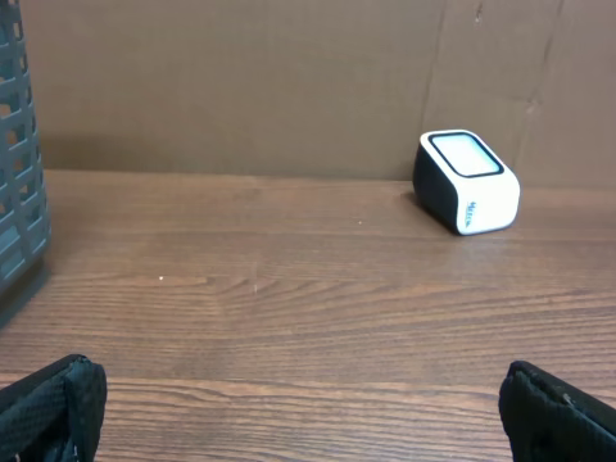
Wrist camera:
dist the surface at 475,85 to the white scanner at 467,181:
17.6 cm
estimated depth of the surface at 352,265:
43.1 cm
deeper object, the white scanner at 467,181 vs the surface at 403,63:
the surface at 403,63
